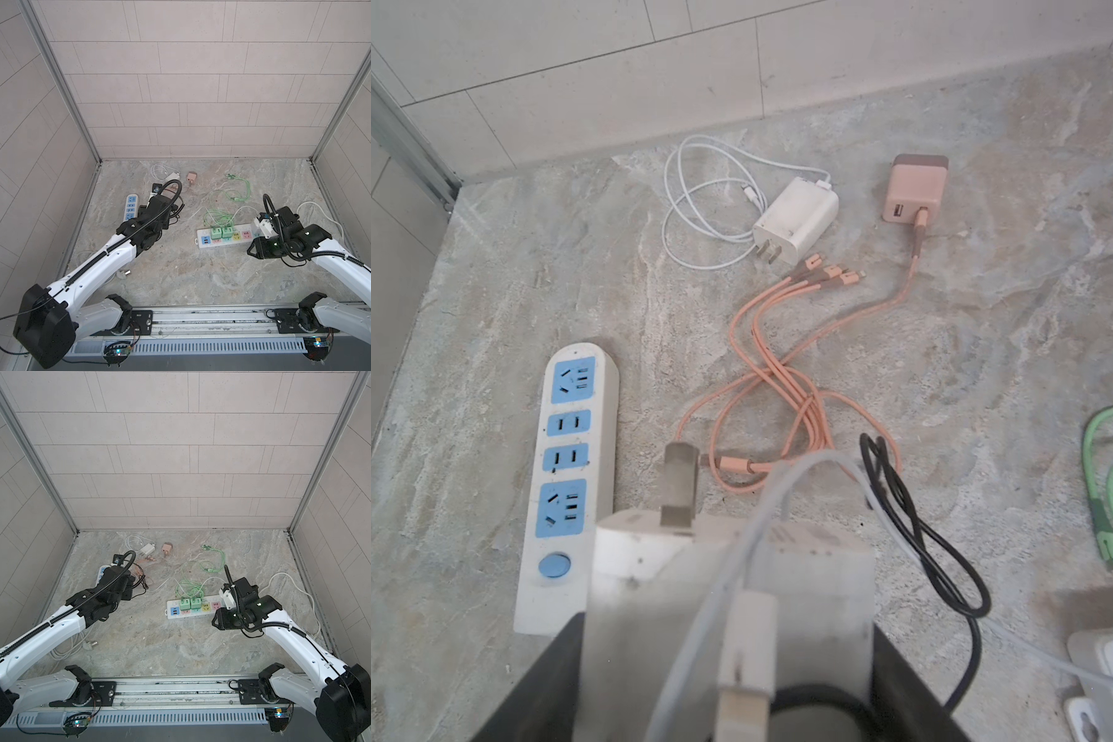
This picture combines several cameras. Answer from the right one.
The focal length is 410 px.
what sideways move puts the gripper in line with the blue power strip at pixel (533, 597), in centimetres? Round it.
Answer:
Left by 11 centimetres.
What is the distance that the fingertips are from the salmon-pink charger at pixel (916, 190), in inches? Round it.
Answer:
14 inches.
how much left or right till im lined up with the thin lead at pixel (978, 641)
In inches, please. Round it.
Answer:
Right by 6 inches.
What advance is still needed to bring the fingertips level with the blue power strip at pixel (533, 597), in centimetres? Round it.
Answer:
12 centimetres.
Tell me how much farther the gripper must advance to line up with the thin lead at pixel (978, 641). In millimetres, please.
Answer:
81 millimetres.
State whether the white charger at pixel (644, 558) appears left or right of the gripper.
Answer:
Left.
